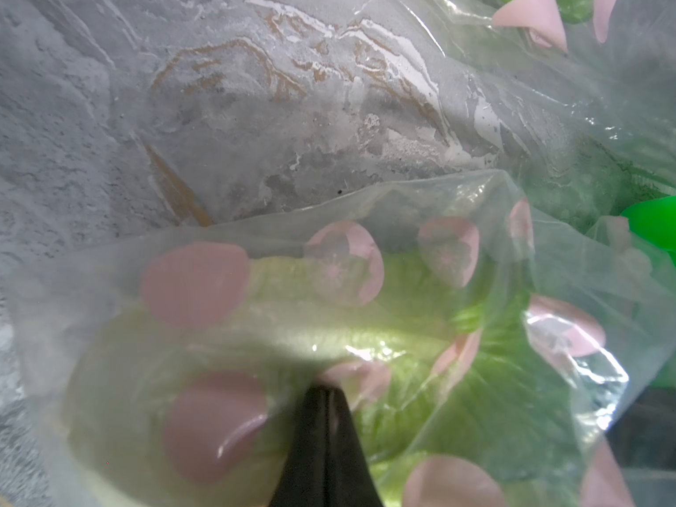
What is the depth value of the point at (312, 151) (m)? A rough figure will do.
0.14 metres
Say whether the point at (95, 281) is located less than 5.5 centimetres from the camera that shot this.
no
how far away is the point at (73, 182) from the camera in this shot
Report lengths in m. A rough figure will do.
0.11 metres
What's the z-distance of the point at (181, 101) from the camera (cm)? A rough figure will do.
12 centimetres
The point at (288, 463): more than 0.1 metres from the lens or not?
no
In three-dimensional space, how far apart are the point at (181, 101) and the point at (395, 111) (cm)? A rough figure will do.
11 centimetres
